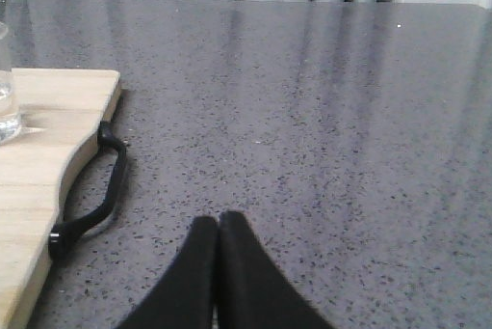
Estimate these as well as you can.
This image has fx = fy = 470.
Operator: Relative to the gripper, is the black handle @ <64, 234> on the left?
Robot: Yes.
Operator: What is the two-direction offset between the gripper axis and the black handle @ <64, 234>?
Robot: Left: 6.8 cm / down: 4.7 cm.
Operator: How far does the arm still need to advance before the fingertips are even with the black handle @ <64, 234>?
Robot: 7.5 cm.
